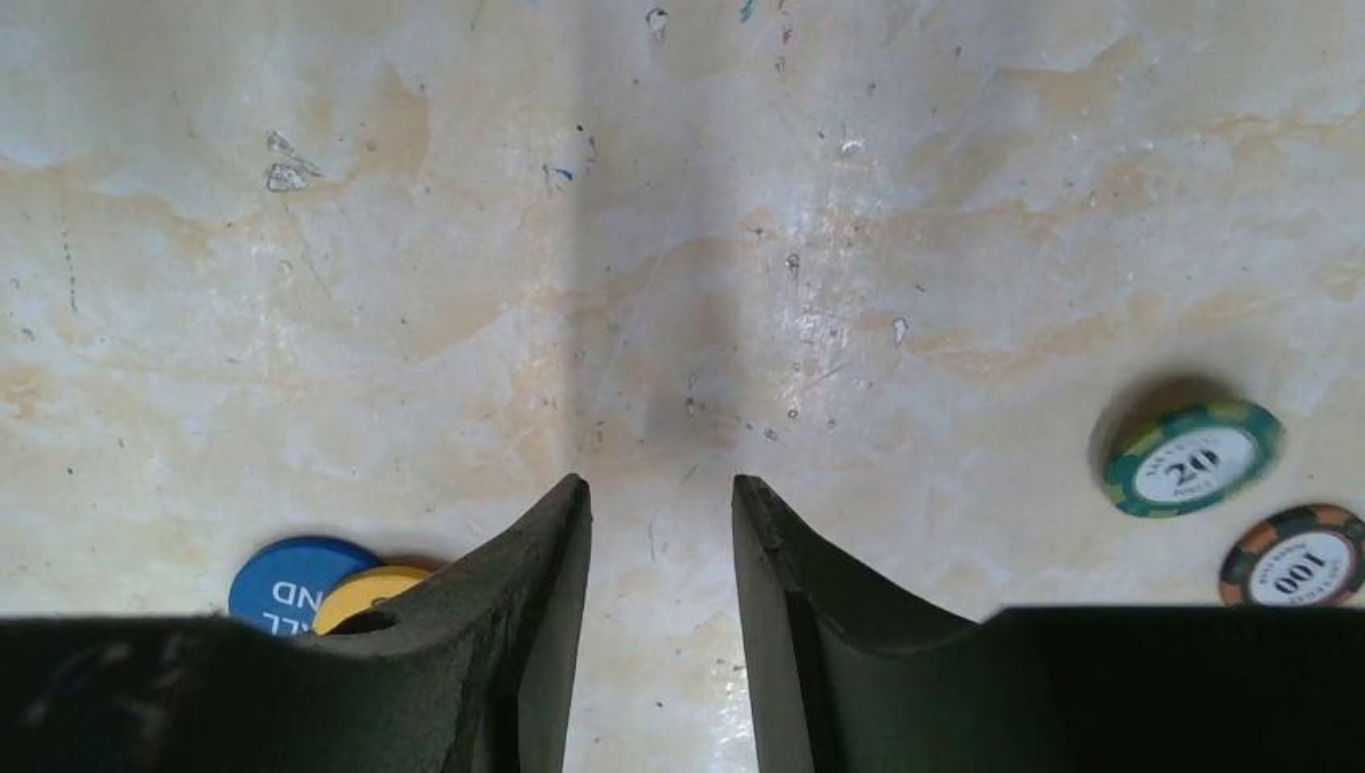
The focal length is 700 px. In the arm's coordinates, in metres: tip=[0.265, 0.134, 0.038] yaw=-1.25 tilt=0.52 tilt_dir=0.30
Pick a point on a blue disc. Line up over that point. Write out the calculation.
Blue disc: pixel (296, 570)
Where the gripper would land: (664, 439)
Offset right in the image ≈ -0.096 m
Offset up in the image ≈ -0.036 m
Image right, in the arm's axes = (cos(yaw), sin(yaw)) = (cos(-1.25), sin(-1.25)) = (0.315, -0.949)
Image up, in the arm's axes = (-sin(yaw), cos(yaw)) = (0.949, 0.315)
Move = offset right × image right + offset up × image up = -0.096 × (0.315, -0.949) + (-0.036) × (0.949, 0.315) = (-0.064, 0.080) m
New position = tip + move = (0.265, 0.134) + (-0.064, 0.080) = (0.201, 0.214) m
Length of the move = √((-0.064)² + 0.080²) = 0.102 m
Lined up to begin with (within 0.02 m)? 0.102 ≥ 0.02, so no
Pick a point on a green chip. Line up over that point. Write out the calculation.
Green chip: pixel (1211, 446)
Where the gripper would land: (664, 439)
Offset right in the image ≈ 0.136 m
Offset up in the image ≈ 0.000 m
Image right, in the arm's axes = (cos(yaw), sin(yaw)) = (cos(-1.25), sin(-1.25)) = (0.315, -0.949)
Image up, in the arm's axes = (-sin(yaw), cos(yaw)) = (0.949, 0.315)
Move = offset right × image right + offset up × image up = 0.136 × (0.315, -0.949) + 0.000 × (0.949, 0.315) = (0.043, -0.129) m
New position = tip + move = (0.265, 0.134) + (0.043, -0.129) = (0.308, 0.005) m
Length of the move = √(0.043² + (-0.129)²) = 0.136 m
Lined up to begin with (within 0.02 m)? 0.136 ≥ 0.02, so no
